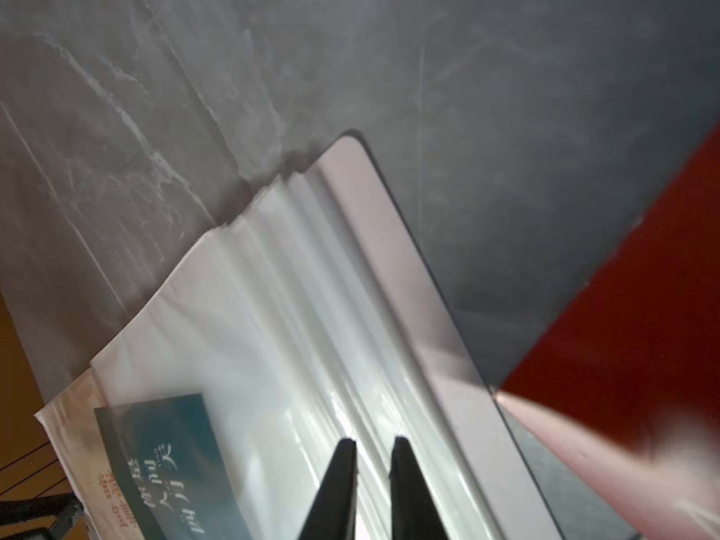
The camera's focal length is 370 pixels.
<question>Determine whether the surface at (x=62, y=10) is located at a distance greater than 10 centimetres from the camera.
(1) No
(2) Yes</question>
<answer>2</answer>
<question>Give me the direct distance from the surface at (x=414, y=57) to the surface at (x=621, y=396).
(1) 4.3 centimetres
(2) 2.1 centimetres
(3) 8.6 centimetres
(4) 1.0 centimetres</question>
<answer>3</answer>
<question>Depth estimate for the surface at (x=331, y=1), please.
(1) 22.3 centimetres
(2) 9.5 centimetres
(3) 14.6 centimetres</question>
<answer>2</answer>
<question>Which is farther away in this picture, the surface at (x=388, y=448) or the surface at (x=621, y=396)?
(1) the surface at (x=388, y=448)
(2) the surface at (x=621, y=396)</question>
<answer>1</answer>
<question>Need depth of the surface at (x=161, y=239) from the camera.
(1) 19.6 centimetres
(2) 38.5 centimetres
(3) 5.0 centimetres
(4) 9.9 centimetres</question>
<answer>1</answer>
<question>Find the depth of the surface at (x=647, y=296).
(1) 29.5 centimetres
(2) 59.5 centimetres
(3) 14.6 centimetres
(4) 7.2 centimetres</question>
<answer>4</answer>
